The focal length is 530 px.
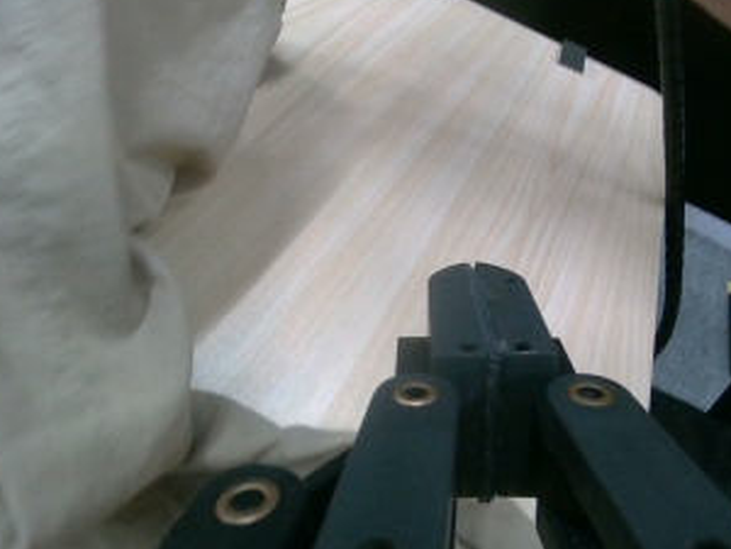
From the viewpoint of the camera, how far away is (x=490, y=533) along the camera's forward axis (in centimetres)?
15.1

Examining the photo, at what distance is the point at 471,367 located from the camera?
3.12 inches

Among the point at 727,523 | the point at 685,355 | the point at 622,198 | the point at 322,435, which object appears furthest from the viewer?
the point at 685,355

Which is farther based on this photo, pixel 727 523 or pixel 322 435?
pixel 322 435

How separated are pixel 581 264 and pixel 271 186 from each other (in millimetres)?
149

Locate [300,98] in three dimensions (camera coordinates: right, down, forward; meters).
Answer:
(-0.033, -0.092, 0.281)

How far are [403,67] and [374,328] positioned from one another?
20.2 cm

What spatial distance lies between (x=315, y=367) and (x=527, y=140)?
207 mm

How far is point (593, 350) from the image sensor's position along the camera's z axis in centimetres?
21.3

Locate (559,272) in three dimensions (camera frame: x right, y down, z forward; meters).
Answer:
(0.091, -0.001, 0.240)

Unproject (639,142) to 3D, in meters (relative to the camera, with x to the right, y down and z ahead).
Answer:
(0.190, -0.091, 0.347)

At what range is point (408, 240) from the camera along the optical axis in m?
0.231

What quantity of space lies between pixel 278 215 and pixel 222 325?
5.9 centimetres

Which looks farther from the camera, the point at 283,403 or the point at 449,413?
the point at 283,403

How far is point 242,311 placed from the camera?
189mm

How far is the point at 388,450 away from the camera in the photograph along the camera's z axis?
6.1 cm

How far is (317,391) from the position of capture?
17.5 centimetres

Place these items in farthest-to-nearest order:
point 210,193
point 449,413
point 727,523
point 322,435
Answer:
point 210,193, point 322,435, point 449,413, point 727,523

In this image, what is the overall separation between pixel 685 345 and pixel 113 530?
1.310m

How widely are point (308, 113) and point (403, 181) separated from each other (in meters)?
0.063

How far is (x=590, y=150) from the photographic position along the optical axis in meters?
0.323

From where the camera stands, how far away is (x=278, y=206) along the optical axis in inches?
8.89

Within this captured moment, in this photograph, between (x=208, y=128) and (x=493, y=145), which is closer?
(x=208, y=128)
